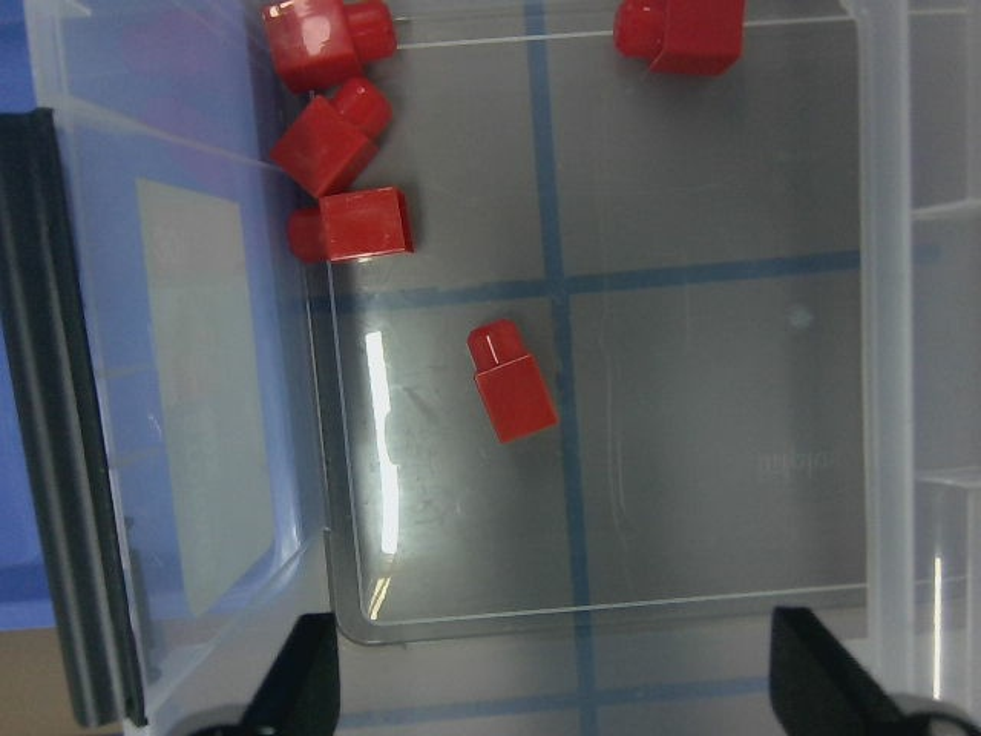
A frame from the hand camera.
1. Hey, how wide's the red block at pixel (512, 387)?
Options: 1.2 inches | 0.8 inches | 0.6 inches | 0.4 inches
1.2 inches
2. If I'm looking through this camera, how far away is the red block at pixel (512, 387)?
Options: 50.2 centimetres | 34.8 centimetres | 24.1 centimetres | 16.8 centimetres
34.8 centimetres
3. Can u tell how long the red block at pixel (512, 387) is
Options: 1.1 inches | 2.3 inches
2.3 inches
